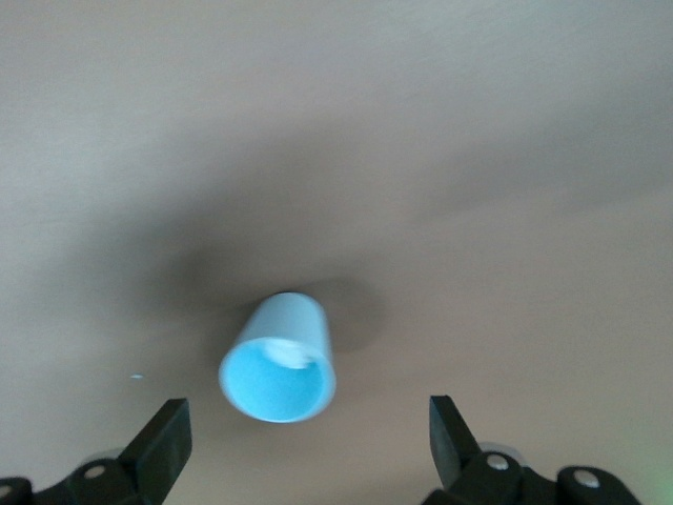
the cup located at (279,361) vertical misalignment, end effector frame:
down: 41 millimetres
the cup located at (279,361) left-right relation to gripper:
left
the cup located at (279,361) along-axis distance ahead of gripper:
148 millimetres
